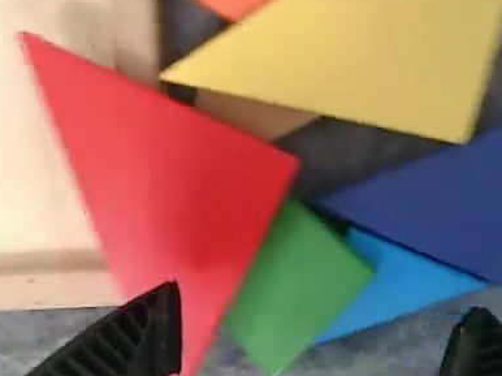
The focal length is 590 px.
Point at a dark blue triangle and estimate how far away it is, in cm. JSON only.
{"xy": [458, 211], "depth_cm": 14.2}
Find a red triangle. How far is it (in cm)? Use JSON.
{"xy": [172, 191], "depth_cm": 14.1}
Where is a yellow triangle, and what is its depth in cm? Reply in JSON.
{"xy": [393, 29], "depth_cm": 13.3}
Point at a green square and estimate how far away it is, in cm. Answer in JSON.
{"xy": [295, 282], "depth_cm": 14.7}
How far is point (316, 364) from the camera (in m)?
0.161
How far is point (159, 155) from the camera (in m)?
0.140
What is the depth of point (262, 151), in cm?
13.6
